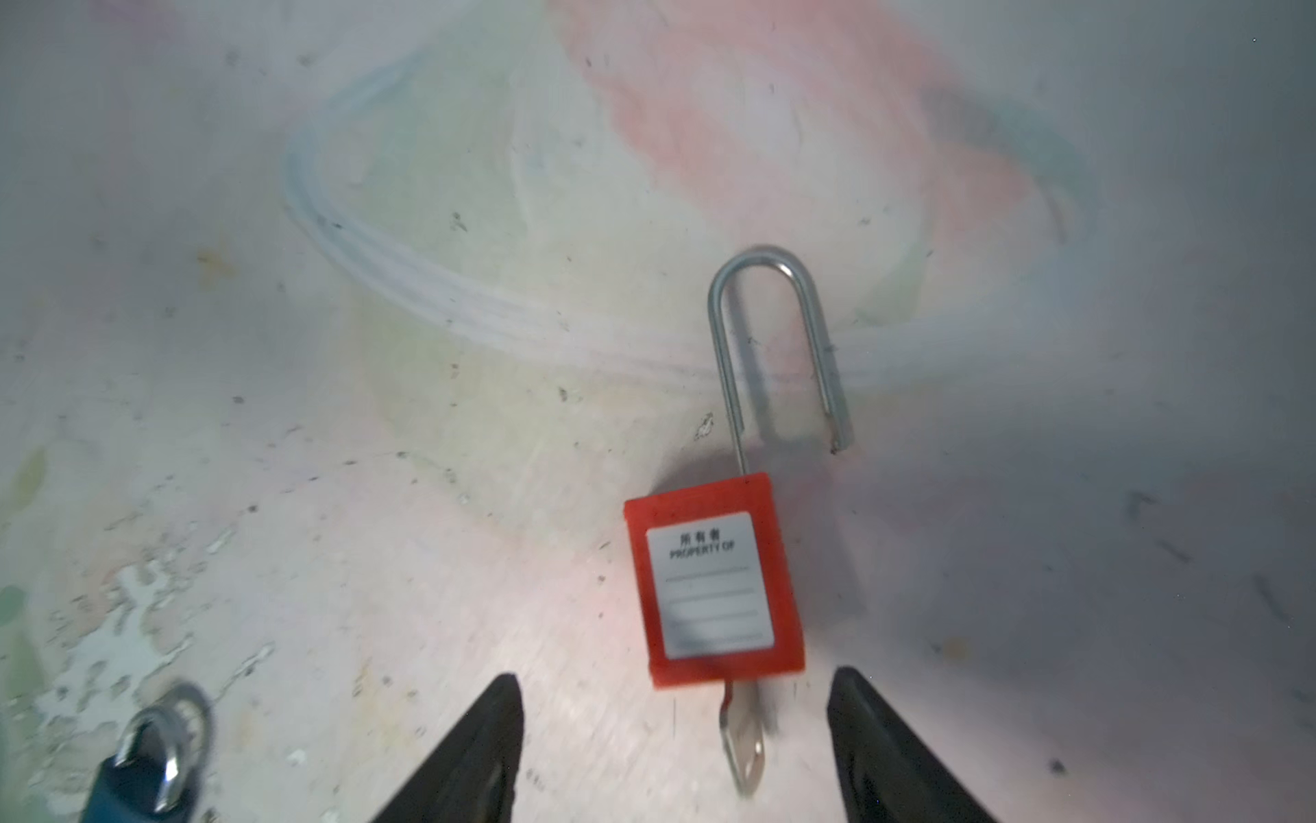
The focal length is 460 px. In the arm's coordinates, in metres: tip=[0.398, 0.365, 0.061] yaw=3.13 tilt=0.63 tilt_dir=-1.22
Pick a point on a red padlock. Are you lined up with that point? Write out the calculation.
Red padlock: pixel (715, 583)
Going straight down, the gripper lands at: (687, 657)
Gap right in the image ≈ 0.008 m
Gap up in the image ≈ 0.017 m
Image right, in the arm's axes = (cos(yaw), sin(yaw)) = (cos(3.13), sin(3.13)) = (-1.000, 0.012)
Image up, in the arm's axes = (-sin(yaw), cos(yaw)) = (-0.012, -1.000)
Move = gap right × image right + gap up × image up = 0.008 × (-1.000, 0.012) + 0.017 × (-0.012, -1.000) = (-0.008, -0.017) m
New position = tip + move = (0.398, 0.365) + (-0.008, -0.017) = (0.390, 0.348) m
Length of the move = √((-0.008)² + (-0.017)²) = 0.019 m
Lined up (within 0.02 m)? 0.019 < 0.02, so yes
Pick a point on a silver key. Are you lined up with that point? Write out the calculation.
Silver key: pixel (741, 741)
Going straight down, the gripper lands at: (687, 657)
Gap right in the image ≈ 0.011 m
Gap up in the image ≈ -0.024 m
Image right, in the arm's axes = (cos(yaw), sin(yaw)) = (cos(3.13), sin(3.13)) = (-1.000, 0.012)
Image up, in the arm's axes = (-sin(yaw), cos(yaw)) = (-0.012, -1.000)
Move = gap right × image right + gap up × image up = 0.011 × (-1.000, 0.012) + (-0.024) × (-0.012, -1.000) = (-0.011, 0.024) m
New position = tip + move = (0.398, 0.365) + (-0.011, 0.024) = (0.387, 0.389) m
Length of the move = √((-0.011)² + 0.024²) = 0.026 m
Lined up (within 0.02 m)? 0.026 ≥ 0.02, so no
